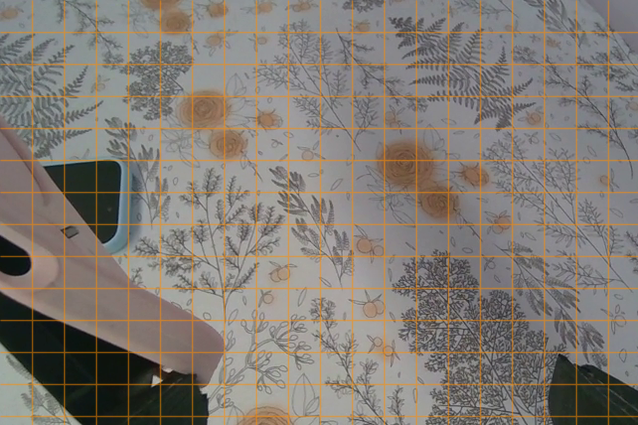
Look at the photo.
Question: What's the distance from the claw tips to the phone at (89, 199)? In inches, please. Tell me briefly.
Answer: 11.8 inches from the fingertips.

